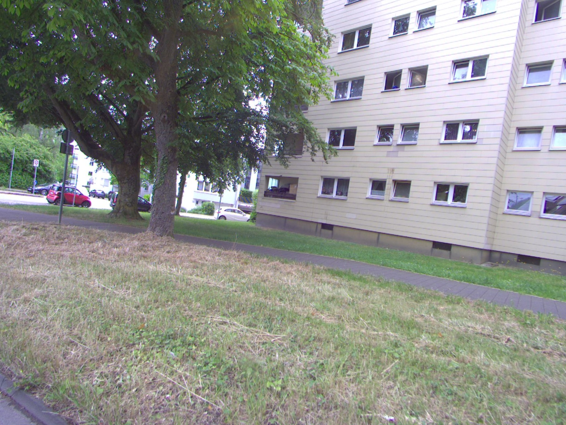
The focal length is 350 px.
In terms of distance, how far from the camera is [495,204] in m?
14.9

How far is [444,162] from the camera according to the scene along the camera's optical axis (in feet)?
51.4

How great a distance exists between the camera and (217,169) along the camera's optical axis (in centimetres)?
2006

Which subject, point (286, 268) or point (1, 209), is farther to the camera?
point (1, 209)

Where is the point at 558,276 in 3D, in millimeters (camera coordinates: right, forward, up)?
(10096, 12909, -2264)

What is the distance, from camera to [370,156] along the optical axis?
18120mm

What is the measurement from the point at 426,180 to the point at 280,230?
8870mm

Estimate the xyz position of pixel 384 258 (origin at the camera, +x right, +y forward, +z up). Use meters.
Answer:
(3.47, 11.96, -1.50)

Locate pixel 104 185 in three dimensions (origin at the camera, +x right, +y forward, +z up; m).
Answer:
(-37.17, 72.03, 5.34)

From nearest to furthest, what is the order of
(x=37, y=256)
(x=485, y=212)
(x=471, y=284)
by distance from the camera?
(x=37, y=256) → (x=471, y=284) → (x=485, y=212)

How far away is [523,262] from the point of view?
14878mm

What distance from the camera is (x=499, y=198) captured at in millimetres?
15350

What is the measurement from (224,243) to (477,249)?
1040cm

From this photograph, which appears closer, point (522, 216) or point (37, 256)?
point (37, 256)

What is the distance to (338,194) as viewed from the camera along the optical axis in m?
19.5

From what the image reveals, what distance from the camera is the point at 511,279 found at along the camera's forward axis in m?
11.0

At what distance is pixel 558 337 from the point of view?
478cm

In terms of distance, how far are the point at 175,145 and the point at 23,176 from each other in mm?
41200

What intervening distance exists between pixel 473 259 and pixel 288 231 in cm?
1014

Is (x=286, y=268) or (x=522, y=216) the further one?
(x=522, y=216)

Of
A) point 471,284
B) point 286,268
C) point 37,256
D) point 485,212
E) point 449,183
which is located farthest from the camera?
point 449,183

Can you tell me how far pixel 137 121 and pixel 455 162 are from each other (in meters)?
14.4

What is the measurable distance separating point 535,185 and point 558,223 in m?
1.69
